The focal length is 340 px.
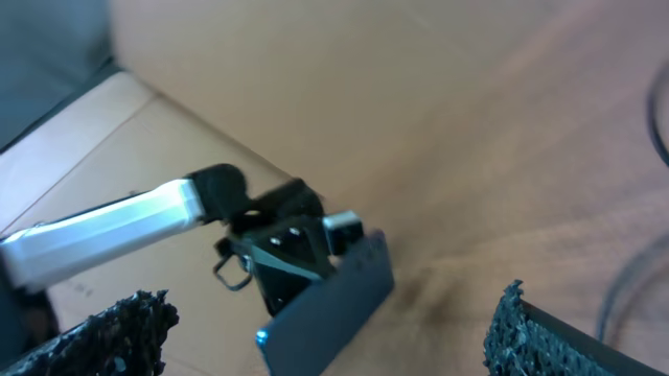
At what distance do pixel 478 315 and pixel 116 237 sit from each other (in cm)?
37.4

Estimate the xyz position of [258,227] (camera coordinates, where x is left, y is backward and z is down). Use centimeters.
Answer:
(8.9, -41.6, 5.0)

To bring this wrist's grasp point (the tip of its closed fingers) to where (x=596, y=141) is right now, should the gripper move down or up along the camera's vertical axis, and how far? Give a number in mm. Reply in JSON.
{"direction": "up", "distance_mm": 76}

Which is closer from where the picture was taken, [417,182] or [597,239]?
[597,239]

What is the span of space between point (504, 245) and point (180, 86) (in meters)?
0.982

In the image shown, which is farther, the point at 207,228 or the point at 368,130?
the point at 207,228

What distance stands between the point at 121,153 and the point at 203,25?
0.501m

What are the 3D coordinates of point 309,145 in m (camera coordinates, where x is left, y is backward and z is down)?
(0.061, -0.960, -0.115)

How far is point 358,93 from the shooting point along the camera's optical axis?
749 mm

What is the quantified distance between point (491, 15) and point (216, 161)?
90.4 centimetres

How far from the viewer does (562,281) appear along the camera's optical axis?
25.9 cm

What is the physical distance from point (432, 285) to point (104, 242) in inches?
14.32

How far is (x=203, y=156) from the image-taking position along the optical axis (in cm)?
112.6

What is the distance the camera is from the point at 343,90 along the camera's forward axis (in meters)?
0.758

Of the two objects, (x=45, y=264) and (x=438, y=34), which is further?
(x=438, y=34)

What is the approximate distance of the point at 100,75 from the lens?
3.707 feet

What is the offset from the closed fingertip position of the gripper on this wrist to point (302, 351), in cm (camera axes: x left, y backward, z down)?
(2.3, -17.4, 9.6)

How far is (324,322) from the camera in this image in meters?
0.284

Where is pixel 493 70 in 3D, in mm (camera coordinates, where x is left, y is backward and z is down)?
(-276, -574, -197)

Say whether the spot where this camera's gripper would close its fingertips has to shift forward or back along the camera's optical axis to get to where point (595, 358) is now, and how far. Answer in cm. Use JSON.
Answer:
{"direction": "back", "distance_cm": 3.4}

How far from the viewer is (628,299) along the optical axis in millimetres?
215

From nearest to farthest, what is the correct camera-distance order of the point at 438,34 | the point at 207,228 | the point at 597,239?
the point at 597,239, the point at 438,34, the point at 207,228

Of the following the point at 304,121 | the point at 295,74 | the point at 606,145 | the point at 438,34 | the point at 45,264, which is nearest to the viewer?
the point at 606,145

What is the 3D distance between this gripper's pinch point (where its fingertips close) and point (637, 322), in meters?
0.222

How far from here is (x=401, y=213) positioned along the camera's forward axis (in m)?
0.578

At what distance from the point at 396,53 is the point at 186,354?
0.887m

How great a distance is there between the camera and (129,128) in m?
1.063
